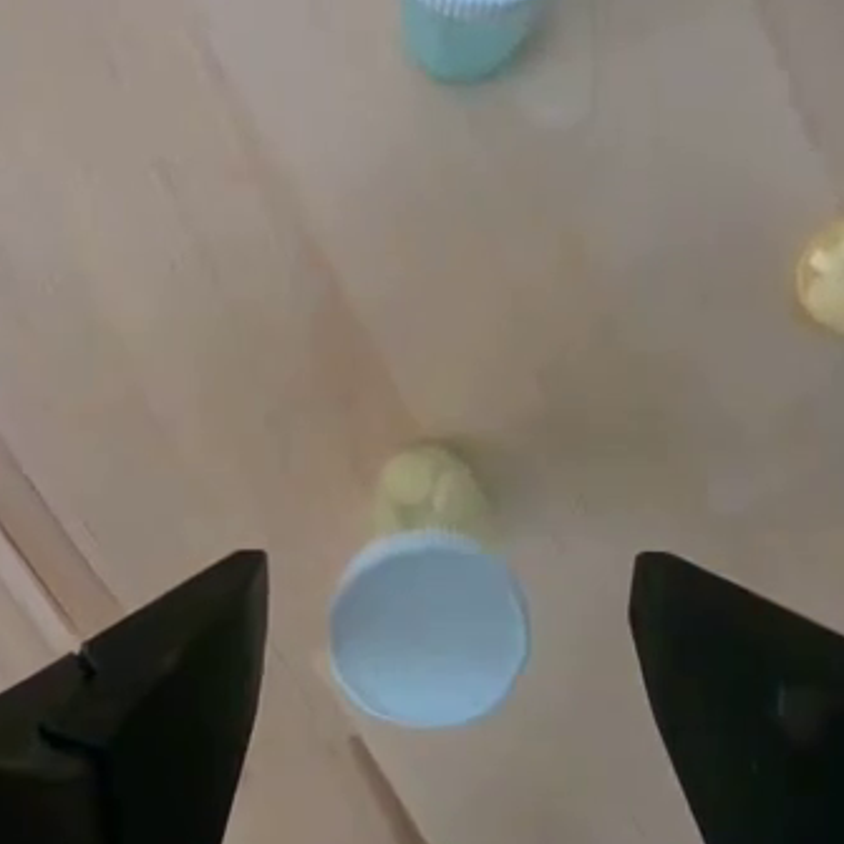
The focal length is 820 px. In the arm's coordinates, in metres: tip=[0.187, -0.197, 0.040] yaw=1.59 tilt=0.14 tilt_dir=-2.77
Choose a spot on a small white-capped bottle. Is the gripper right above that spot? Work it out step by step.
Small white-capped bottle: pixel (427, 618)
Going straight down, the gripper lands at: (466, 592)
Gap right in the picture ≈ -0.006 m
Gap up in the picture ≈ -0.002 m
Picture right, in the arm's axes = (cos(yaw), sin(yaw)) = (cos(1.59), sin(1.59)) = (-0.019, 1.000)
Picture up, in the arm's axes = (-sin(yaw), cos(yaw)) = (-1.000, -0.019)
Move = gap right · picture right + gap up · picture up = -0.006 · (-0.019, 1.000) + (-0.002) · (-1.000, -0.019) = (0.002, -0.006) m
New position = tip + move = (0.187, -0.197) + (0.002, -0.006) = (0.189, -0.203) m
Length of the move = √(0.002² + (-0.006)²) = 0.006 m
Lined up (within 0.02 m)? 0.006 < 0.02, so yes
